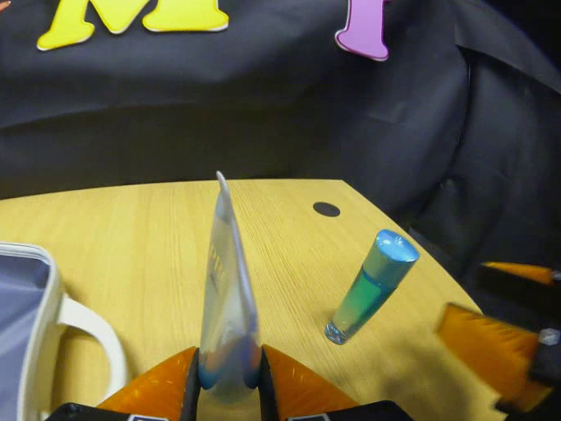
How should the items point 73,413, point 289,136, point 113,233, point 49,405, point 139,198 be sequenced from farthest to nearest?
point 289,136, point 139,198, point 113,233, point 49,405, point 73,413

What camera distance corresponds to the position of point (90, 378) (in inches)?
5.55

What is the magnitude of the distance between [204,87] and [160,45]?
0.411 ft

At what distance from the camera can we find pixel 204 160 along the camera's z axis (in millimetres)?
502

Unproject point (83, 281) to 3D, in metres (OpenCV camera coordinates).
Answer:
(-0.240, 0.094, 0.245)

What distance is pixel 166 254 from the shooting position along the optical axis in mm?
325

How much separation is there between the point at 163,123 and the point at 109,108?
0.106m

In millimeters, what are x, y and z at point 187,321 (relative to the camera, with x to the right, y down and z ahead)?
(-95, 131, 240)

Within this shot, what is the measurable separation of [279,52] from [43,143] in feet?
1.598

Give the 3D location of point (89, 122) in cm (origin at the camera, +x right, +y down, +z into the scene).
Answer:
(-32.6, -19.5, 35.6)

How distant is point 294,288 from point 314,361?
11.3 centimetres

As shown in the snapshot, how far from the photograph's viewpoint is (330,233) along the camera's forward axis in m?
0.455

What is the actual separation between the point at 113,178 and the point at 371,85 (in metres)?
0.609

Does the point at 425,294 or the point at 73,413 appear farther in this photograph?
the point at 425,294

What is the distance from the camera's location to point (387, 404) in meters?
0.062

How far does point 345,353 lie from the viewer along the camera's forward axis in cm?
24.2

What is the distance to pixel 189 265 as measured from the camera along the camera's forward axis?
31.7 centimetres

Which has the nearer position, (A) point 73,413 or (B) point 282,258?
(A) point 73,413

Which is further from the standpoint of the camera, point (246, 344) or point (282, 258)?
point (282, 258)

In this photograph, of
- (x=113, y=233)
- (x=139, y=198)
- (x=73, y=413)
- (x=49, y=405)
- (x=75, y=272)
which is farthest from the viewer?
(x=139, y=198)

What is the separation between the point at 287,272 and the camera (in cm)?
34.3

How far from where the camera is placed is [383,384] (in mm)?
209

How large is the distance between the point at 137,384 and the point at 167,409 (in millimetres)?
23
